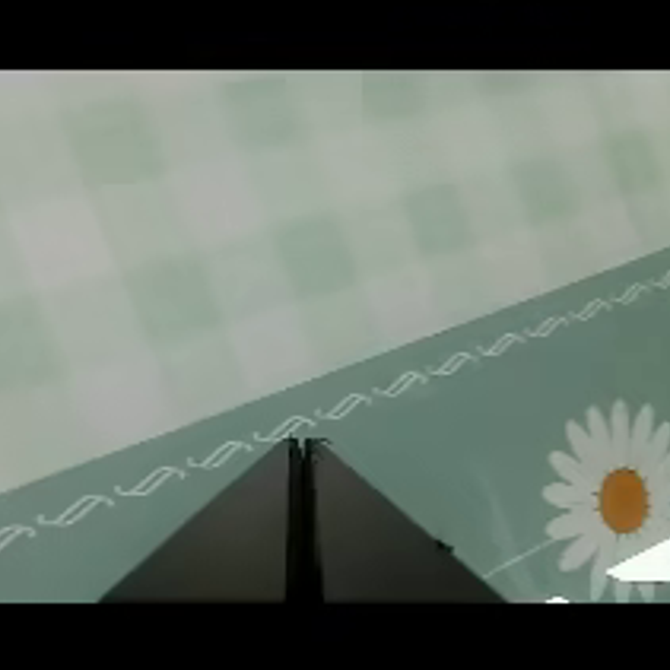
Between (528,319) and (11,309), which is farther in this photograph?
(528,319)

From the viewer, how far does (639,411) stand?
0.47m

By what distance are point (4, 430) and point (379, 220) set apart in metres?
0.21

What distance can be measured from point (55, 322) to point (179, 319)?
0.182ft

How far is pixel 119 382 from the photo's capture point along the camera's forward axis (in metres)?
0.34

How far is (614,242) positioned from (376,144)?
0.17 metres

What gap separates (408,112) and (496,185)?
0.224ft

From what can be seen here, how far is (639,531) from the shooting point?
463 mm

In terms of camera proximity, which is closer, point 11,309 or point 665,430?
point 11,309

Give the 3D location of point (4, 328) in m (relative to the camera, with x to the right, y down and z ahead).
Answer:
(-0.142, -0.003, 0.325)

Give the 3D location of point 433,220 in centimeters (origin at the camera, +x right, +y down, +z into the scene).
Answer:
(5.5, -6.4, 42.7)

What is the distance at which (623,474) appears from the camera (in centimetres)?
46.3

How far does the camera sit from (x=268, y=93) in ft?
1.29

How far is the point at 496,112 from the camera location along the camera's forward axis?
1.501 feet

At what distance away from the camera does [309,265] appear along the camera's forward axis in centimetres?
39.0

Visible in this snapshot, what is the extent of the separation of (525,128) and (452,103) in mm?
52

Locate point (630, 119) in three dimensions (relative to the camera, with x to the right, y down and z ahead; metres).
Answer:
(0.192, -0.141, 0.504)

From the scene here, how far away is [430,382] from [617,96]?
24.0cm

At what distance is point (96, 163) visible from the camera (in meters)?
0.35

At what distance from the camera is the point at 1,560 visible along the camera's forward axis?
1.027 feet
